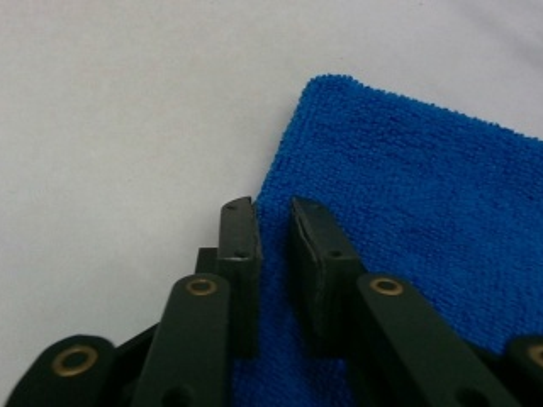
Q1. Find the distance between the spot at x=440, y=258 and the camera.
[A] 5.7 in
[B] 3.8 in
A1. B

Q2. The spot at x=501, y=65 vs the spot at x=341, y=80: is the first one nearer the camera?
[A] No
[B] Yes
A2. A

Q3. How far is the spot at x=403, y=306 away from the spot at x=409, y=46?
[A] 5.1 in
[B] 3.6 in
[C] 1.7 in
[D] 2.5 in
A3. A

Q4. How far does the spot at x=438, y=50 lie from the point of view of this shot?
[A] 1.7 in
[B] 2.6 in
[C] 6.3 in
[D] 4.0 in
A4. C

Q5. For this image, is the camera closer to the spot at x=409, y=46 or not, when compared with the spot at x=333, y=94?
[A] No
[B] Yes
A5. A

Q6. is the camera less than 2 in away from the spot at x=403, y=306
[A] No
[B] Yes
A6. A

Q7. Between the spot at x=333, y=94 and the spot at x=501, y=65, what's the distance?
[A] 3.7 in
[B] 7.9 in
A7. A

Q8. Judging from the image, how far is the spot at x=438, y=50 from the spot at x=341, y=80?
[A] 2.8 in
[B] 4.8 in
[C] 0.9 in
[D] 1.6 in
A8. A

